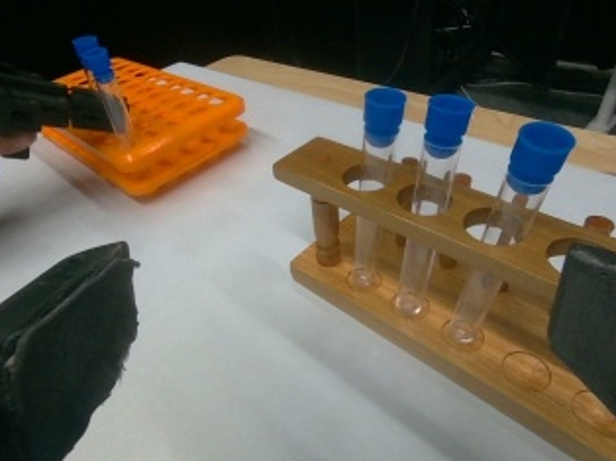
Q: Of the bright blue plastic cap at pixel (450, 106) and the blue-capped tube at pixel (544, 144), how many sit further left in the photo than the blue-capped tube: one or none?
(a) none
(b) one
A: b
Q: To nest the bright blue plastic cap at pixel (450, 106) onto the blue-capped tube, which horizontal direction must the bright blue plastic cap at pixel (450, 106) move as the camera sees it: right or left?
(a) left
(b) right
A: b
